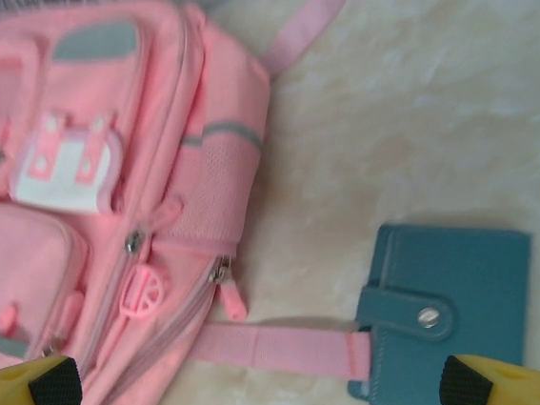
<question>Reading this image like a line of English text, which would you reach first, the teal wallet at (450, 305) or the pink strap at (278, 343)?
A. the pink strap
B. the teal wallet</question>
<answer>A.</answer>
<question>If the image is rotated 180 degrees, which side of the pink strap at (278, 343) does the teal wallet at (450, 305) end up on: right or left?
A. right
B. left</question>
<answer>B.</answer>
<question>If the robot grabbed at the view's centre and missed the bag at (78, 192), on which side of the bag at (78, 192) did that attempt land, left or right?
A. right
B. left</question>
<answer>A.</answer>
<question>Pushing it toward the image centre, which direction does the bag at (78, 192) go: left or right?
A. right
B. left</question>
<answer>A.</answer>
